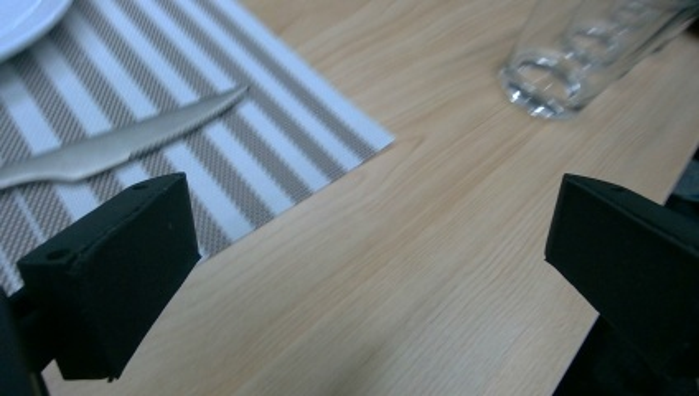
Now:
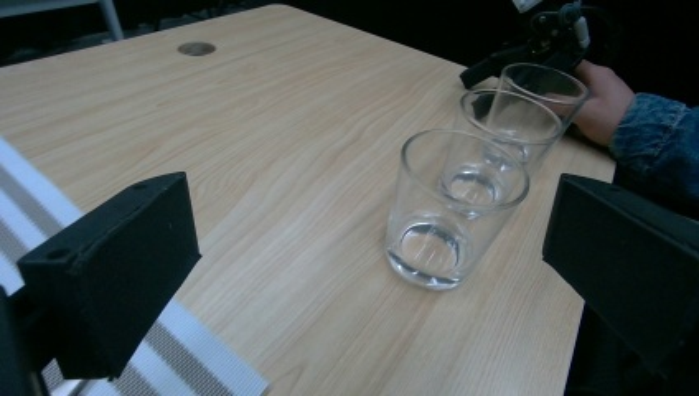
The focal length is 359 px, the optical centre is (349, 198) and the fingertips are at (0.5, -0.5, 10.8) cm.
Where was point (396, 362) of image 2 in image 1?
[506, 156]
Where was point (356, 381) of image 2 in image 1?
[470, 159]
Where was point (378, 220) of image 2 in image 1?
[494, 53]
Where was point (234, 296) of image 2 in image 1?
[360, 76]
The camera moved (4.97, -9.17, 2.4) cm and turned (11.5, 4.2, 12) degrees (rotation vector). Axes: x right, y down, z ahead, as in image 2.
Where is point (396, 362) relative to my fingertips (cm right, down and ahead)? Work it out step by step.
In image 1: (506, 156)
Lens distortion: small
Corrected for the turn = (506, 156) rotated by (-11.5, -4.2, -12) degrees = (470, 200)
Disparity in y = 200 − 362 = -162 px
Pixels from centre = 200 − 198 = 2 px
Depth = (focal length × move down − pixels from centre × move ahead) ÷ disparity = (359 × (-9.17) − 2 × 2.4) ÷ (-162) = (-3292.03 − 4.8) ÷ (-162) = -3296.83 ÷ (-162) = 20.4 cm
Right of the camera = (x − centre x) × depth ÷ focal length = (396 − 349) × 20.4 ÷ 359 = 2.7 cm
Down from the camera = (y − centre y) × depth ÷ focal length = (362 − 198) × 20.4 ÷ 359 = 9.3 cm
Offset = (right, down, depth) − fingertips = (2.7, 9.3, 20.4) − (0.5, -0.5, 10.8) = (2.2, 9.8, 9.6) cm
Between the fingers? no
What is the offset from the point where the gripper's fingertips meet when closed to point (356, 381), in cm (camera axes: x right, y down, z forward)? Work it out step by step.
In image 1: (470, 159)
Lens distortion: small
Corrected for the turn = (470, 159) rotated by (-11.5, -4.2, -12) degrees = (438, 210)
Disparity in y = 210 − 381 = -171 px
Pixels from centre = 210 − 198 = 12 px
Depth = (focal length × move down − pixels from centre × move ahead) ÷ disparity = (359 × (-9.17) − 12 × 2.4) ÷ (-171) = (-3292.03 − 28.8) ÷ (-171) = -3320.83 ÷ (-171) = 19.4 cm
Right of the camera = (x − centre x) × depth ÷ focal length = (356 − 349) × 19.4 ÷ 359 = 0.4 cm
Down from the camera = (y − centre y) × depth ÷ focal length = (381 − 198) × 19.4 ÷ 359 = 9.9 cm
Offset = (right, down, depth) − fingertips = (0.4, 9.9, 19.4) − (0.5, -0.5, 10.8) = (-0.1, 10.4, 8.6) cm
Between the fingers? no
